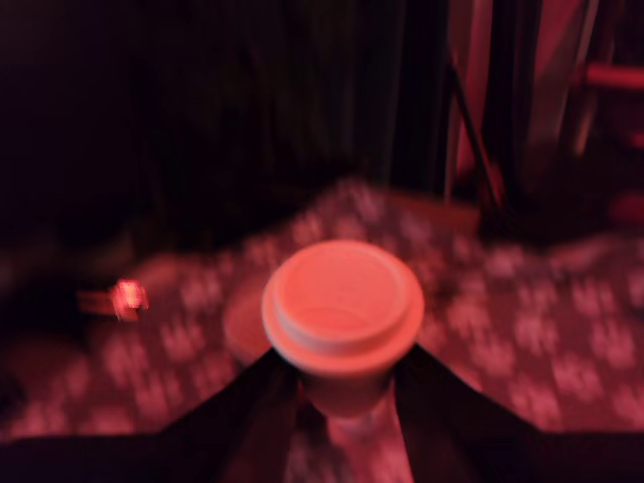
- As seen in the photo, which lies farther from the camera: pixel (256, 158) or pixel (297, 354)?
- Pixel (256, 158), it's more distant.
- Compute the depth of the coffee capsule @ (342, 307) in camera coordinates.
- The camera is 98 mm from the coffee capsule @ (342, 307).
- Find which of pixel (592, 311) and pixel (283, 163) lies farther from the camera.
- The farther one is pixel (283, 163).
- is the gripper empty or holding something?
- holding something
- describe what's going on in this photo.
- a dark two-jawed gripper has hold of a pale, round-topped object that narrows toward the bottom. below it is a patterned cloth, with a small bright spot off to the left. the whole scene is dim, blurry and lit in red, with a dark background.
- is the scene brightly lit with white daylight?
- no, it's dark with a reddish light.
